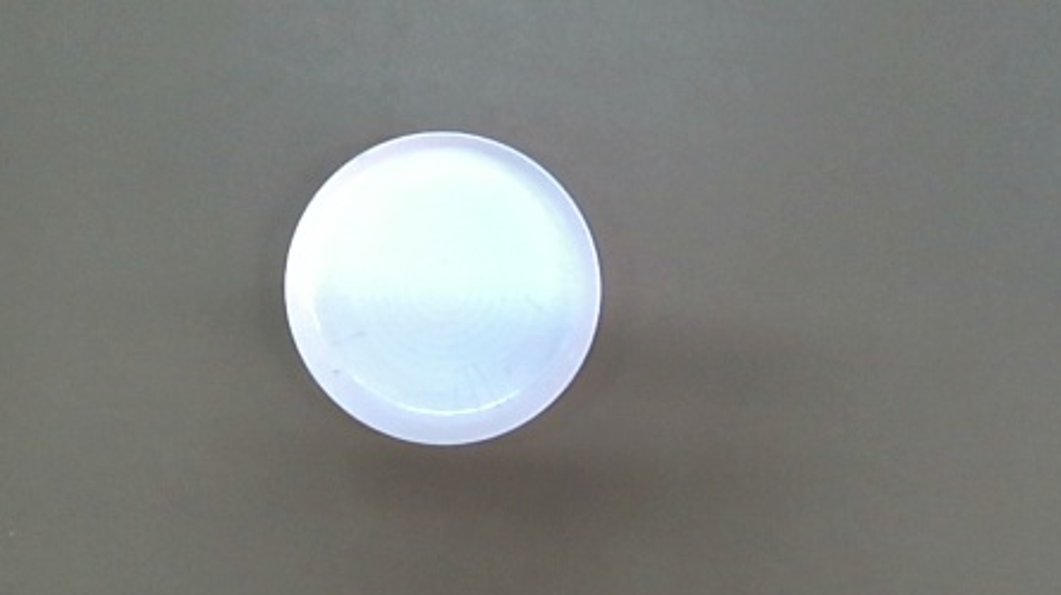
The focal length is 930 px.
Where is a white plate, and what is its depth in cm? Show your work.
Position in the image: (443, 268)
Opposite edges: (285, 287), (598, 287)
Size in the image = 598 - 285 = 313 px
Physical size ~ 18.4 cm
Depth = focal length * physical size / size in the image = 930 * 18.4 / 313 = 54.7 cm
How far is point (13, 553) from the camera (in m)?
0.593
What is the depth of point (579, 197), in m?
0.546
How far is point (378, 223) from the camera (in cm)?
54.3
